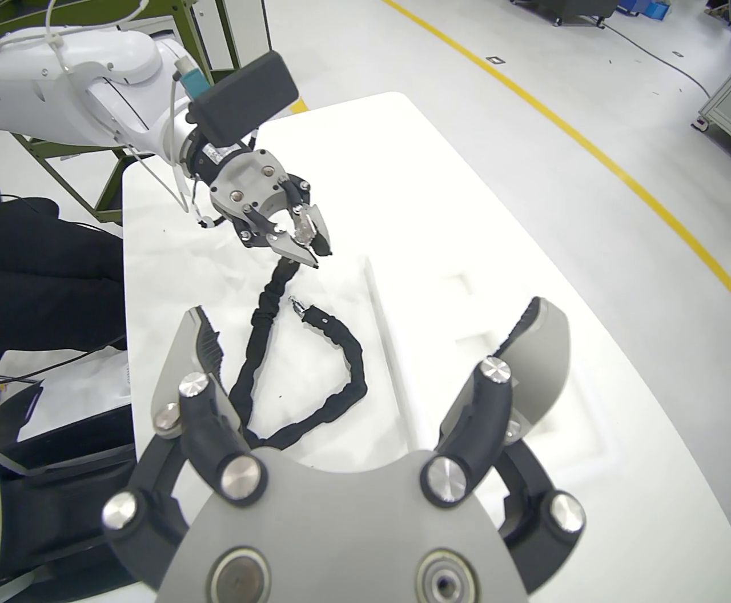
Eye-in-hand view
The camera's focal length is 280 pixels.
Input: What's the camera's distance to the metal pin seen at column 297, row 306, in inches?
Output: 14.3 inches
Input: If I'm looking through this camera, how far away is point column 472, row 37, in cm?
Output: 211.5 centimetres
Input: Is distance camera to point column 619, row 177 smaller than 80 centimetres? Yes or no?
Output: No
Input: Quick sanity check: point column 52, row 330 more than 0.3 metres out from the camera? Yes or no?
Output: Yes
